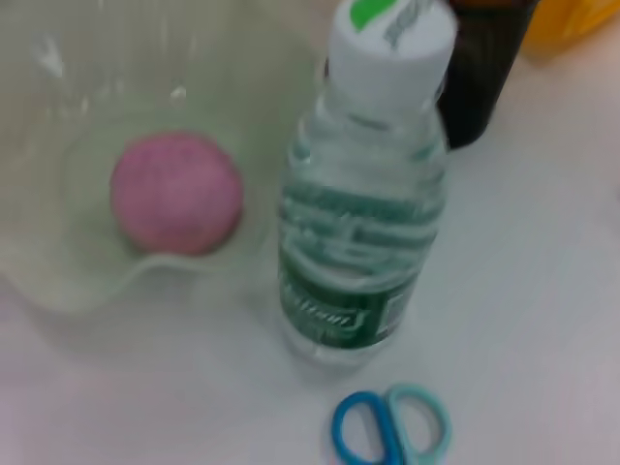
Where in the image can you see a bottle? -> (363, 194)
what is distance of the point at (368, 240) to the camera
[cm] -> 19.8
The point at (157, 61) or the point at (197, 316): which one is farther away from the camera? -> point at (157, 61)
